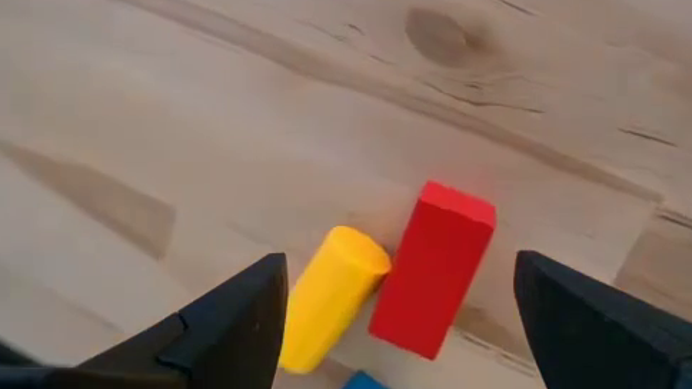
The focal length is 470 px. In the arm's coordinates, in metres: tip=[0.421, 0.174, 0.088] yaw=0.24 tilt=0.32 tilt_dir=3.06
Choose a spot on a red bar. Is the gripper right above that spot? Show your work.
Red bar: at (432, 269)
Going straight down, the gripper lands at: (444, 199)
Offset right in the image: about -0.003 m
Offset up in the image: about -0.026 m
Image right, in the arm's axes = (cos(yaw), sin(yaw)) = (cos(0.24), sin(0.24)) = (0.971, 0.238)
Image up, in the arm's axes = (-sin(yaw), cos(yaw)) = (-0.238, 0.971)
Move = offset right * image right + offset up * image up = -0.003 * (0.971, 0.238) + (-0.026) * (-0.238, 0.971) = (0.003, -0.026) m
Target = tip + move = (0.421, 0.174) + (0.003, -0.026) = (0.424, 0.148) m
Distance to move = sqrt(0.003^2 + (-0.026)^2) = 0.026 m
Lined up (within 0.02 m)? 0.026 >= 0.02, so no
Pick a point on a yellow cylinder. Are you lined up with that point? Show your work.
Yellow cylinder: at (329, 296)
Going straight down, the gripper lands at: (444, 199)
Offset right in the image: about -0.043 m
Offset up in the image: about -0.042 m
Image right, in the arm's axes = (cos(yaw), sin(yaw)) = (cos(0.24), sin(0.24)) = (0.971, 0.238)
Image up, in the arm's axes = (-sin(yaw), cos(yaw)) = (-0.238, 0.971)
Move = offset right * image right + offset up * image up = -0.043 * (0.971, 0.238) + (-0.042) * (-0.238, 0.971) = (-0.032, -0.051) m
Target = tip + move = (0.421, 0.174) + (-0.032, -0.051) = (0.389, 0.123) m
Distance to move = sqrt((-0.032)^2 + (-0.051)^2) = 0.060 m
Lined up (within 0.02 m)? 0.060 >= 0.02, so no
